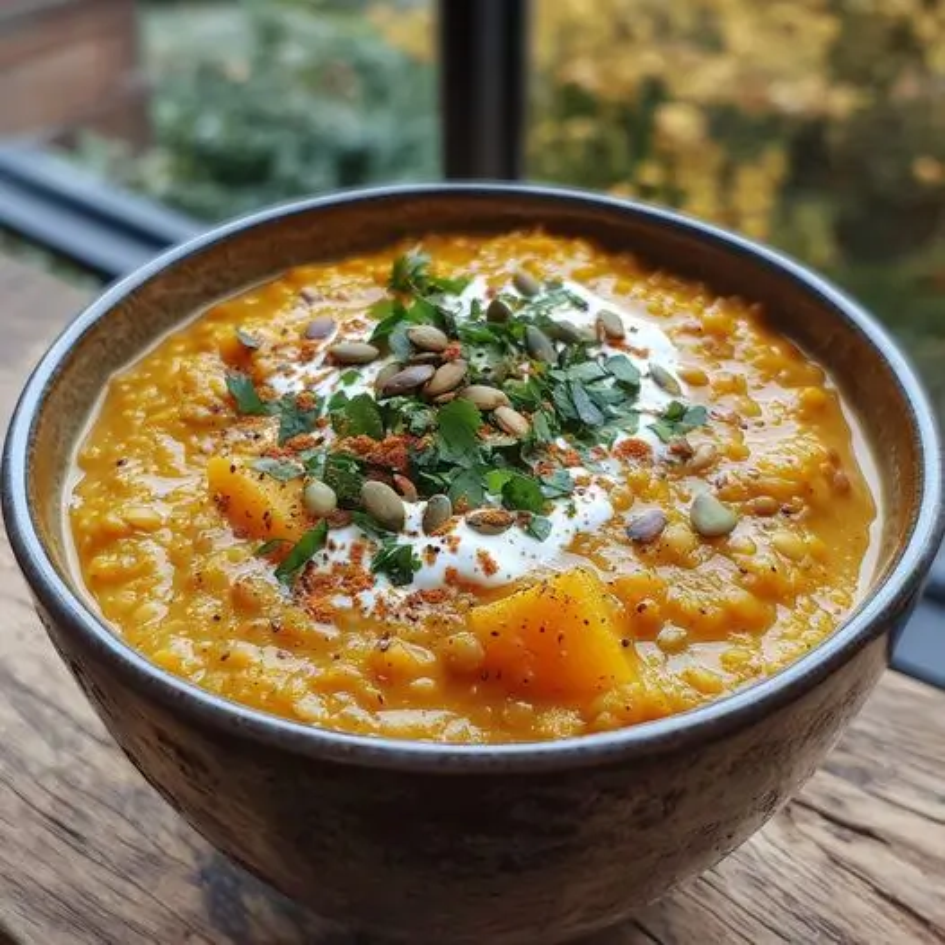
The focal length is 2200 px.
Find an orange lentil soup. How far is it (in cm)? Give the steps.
Pixel: (475, 496)
Edges: (76, 496), (868, 491)
Span in pixels = √((868 − 76)² + (496 − 491)²) = 792 px
Physical span ≈ 12.5 cm
Distance = focal length × physical span / span in pixels = 2200 × 12.5 / 792 = 34.7 cm
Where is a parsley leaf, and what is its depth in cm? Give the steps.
Pixel: (459, 432)
Edges: (457, 399), (460, 464)
Span in pixels = √((460 − 457)² + (464 − 399)²) = 65 px
Physical span ≈ 1.0 cm
Distance = focal length × physical span / span in pixels = 2200 × 1.0 / 65 = 33.8 cm
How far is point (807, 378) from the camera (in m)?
0.38
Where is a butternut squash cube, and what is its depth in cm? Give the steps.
Pixel: (556, 638)
Edges: (471, 627), (635, 651)
Span in pixels = √((635 − 471)² + (651 − 627)²) = 166 px
Physical span ≈ 2.4 cm
Distance = focal length × physical span / span in pixels = 2200 × 2.4 / 166 = 31.8 cm
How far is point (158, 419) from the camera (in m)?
0.37
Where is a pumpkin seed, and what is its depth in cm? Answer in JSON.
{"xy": [408, 379], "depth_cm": 36.0}
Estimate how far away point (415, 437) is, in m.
0.35
